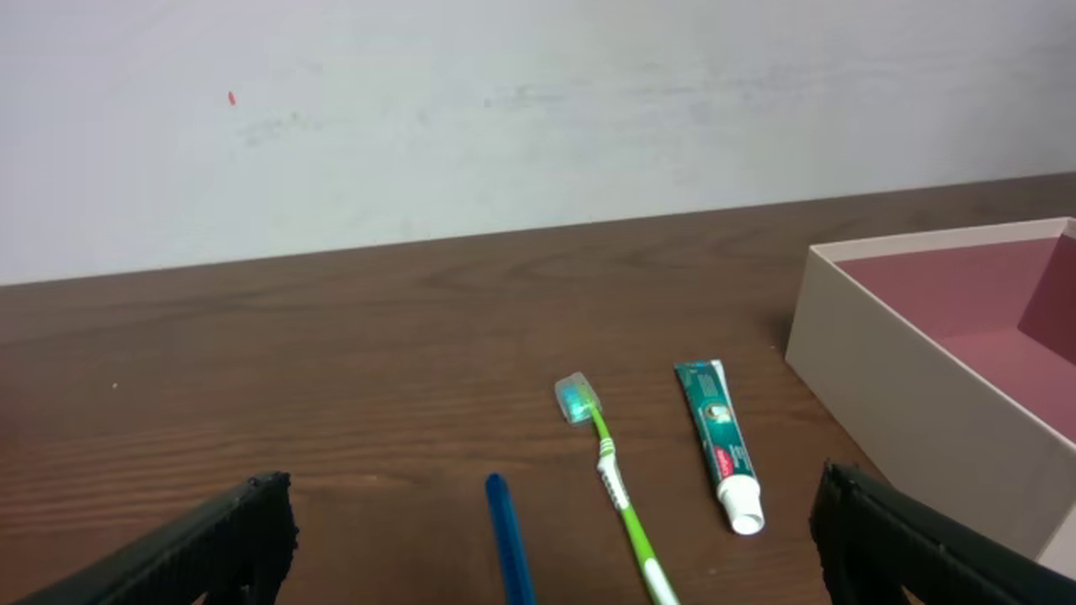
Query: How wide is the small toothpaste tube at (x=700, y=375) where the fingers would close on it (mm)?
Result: around 23 mm
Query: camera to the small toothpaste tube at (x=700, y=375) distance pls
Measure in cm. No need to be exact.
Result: around 37 cm
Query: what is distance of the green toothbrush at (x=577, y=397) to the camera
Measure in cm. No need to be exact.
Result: around 36 cm
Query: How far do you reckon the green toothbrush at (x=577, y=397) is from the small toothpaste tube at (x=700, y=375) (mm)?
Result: around 84 mm
